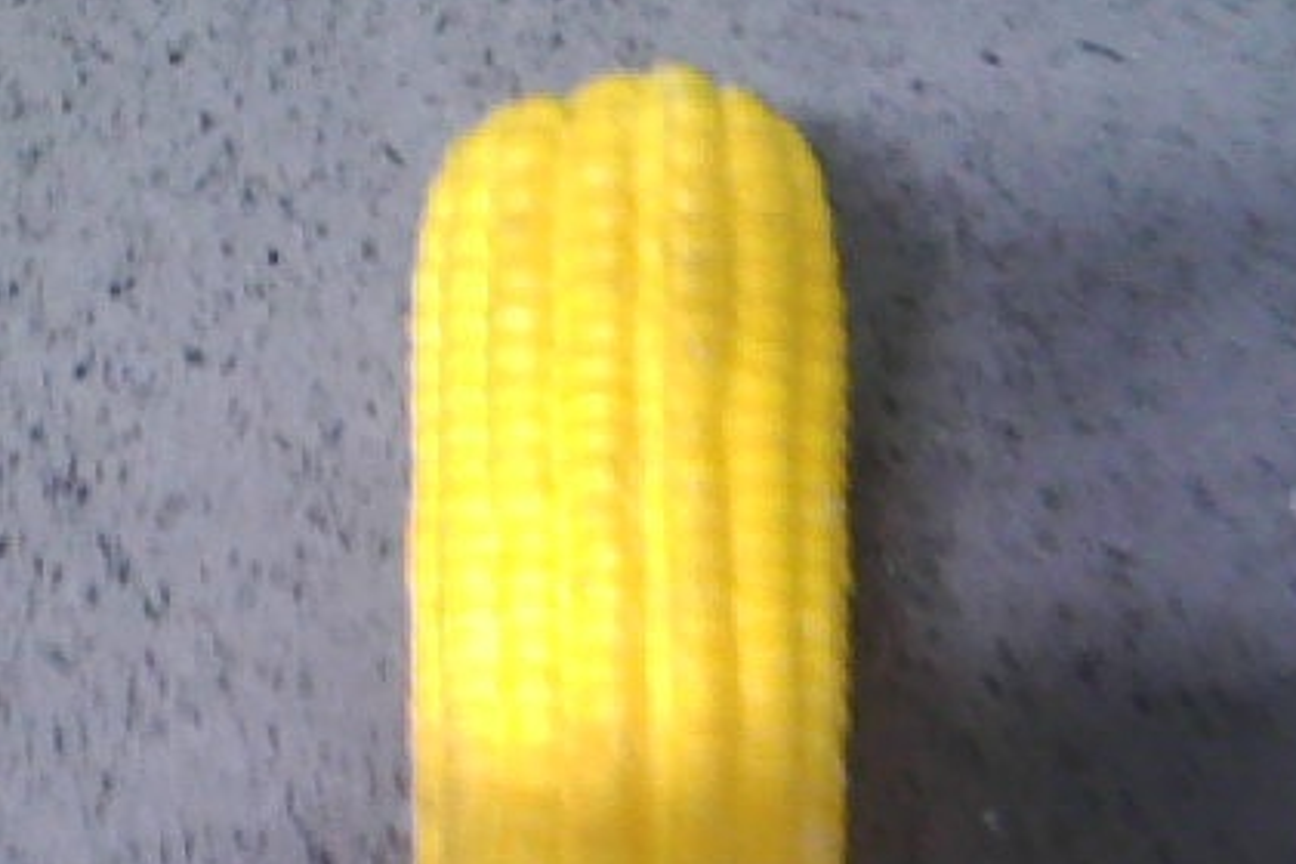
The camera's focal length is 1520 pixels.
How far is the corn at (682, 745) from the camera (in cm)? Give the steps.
True size ≈ 4.7 cm
Edges: (415, 745), (843, 745)
Apparent size = 843 - 415 = 428 px
Depth = focal length * true size / apparent size = 1520 * 4.7 / 428 = 16.7 cm
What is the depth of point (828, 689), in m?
0.167
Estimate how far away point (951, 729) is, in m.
0.200
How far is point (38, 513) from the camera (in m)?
0.208
